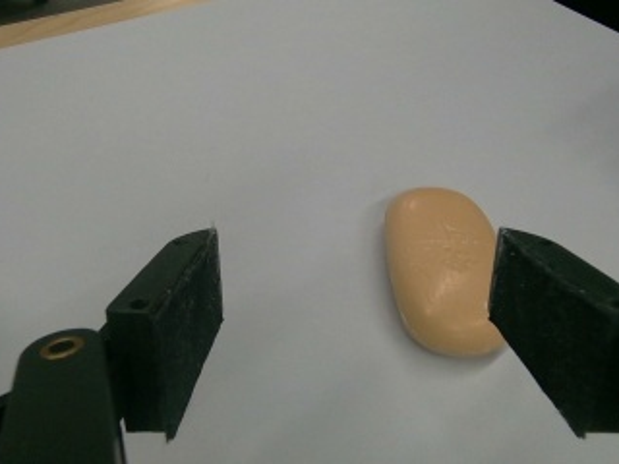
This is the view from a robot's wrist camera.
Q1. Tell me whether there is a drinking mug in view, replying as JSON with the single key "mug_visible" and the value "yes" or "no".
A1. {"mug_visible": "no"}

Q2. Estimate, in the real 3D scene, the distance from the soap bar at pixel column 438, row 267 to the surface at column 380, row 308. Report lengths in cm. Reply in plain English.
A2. Best guess: 3.4 centimeters.

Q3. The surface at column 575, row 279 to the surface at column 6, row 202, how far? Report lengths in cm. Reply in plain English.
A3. Around 25.9 centimeters.

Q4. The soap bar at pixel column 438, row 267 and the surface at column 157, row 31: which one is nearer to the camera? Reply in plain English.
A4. The soap bar at pixel column 438, row 267, it seems.

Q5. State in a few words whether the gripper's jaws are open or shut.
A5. Open, jaws apart

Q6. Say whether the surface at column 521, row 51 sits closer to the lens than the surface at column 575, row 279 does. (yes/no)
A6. no

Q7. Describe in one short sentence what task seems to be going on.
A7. A gripper appears to be getting ready to pick up a smooth, tan, rounded object from a pale surface.

